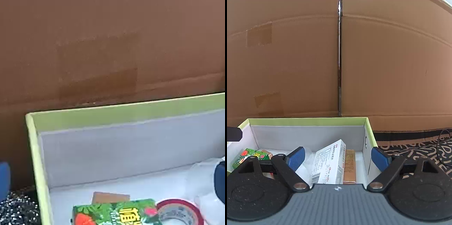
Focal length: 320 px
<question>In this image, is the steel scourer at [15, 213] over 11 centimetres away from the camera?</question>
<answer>Yes.</answer>
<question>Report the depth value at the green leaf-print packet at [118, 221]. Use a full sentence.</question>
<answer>The green leaf-print packet at [118, 221] appears at a camera distance of 21.9 centimetres.</answer>
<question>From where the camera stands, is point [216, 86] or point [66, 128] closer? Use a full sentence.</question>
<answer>Between point [66, 128] and point [216, 86], the nearer to the camera turns out to be point [66, 128].</answer>
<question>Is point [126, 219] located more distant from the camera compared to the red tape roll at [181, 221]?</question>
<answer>No.</answer>
